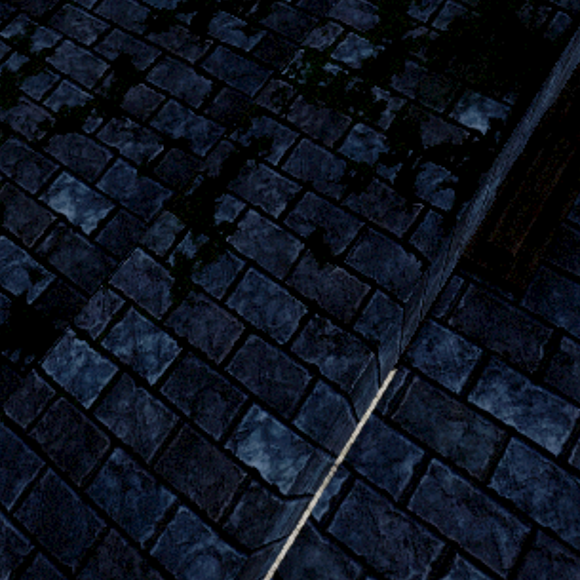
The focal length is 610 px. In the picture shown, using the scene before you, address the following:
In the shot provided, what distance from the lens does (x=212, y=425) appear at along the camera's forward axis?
215cm

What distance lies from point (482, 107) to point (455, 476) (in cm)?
135

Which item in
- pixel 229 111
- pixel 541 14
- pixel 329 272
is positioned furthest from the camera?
pixel 229 111

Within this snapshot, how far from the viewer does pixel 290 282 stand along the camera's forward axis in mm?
2241

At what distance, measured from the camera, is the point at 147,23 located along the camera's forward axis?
3065 mm

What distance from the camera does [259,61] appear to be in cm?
289

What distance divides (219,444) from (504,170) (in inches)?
70.3

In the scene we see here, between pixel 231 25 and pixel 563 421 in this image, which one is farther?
pixel 231 25

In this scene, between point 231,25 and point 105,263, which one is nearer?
point 105,263

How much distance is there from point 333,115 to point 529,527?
1.57 m

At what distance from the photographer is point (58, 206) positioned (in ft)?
9.24

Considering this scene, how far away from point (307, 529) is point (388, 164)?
128cm

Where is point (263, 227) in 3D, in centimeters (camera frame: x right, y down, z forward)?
(-10, -25, 232)

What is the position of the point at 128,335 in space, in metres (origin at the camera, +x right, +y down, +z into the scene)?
(-0.58, 0.14, 2.28)

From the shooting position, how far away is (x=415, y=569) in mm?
1944

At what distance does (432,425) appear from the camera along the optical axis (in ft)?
6.69

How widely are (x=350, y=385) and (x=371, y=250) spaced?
48cm

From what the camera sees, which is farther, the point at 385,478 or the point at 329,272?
the point at 329,272

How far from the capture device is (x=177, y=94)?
2905 mm

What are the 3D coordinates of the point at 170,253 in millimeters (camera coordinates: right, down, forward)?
(-452, -155, 2344)

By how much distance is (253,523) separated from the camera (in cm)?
206

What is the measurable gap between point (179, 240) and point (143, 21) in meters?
1.47

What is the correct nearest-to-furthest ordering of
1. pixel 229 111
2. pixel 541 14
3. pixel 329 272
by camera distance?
1. pixel 329 272
2. pixel 541 14
3. pixel 229 111
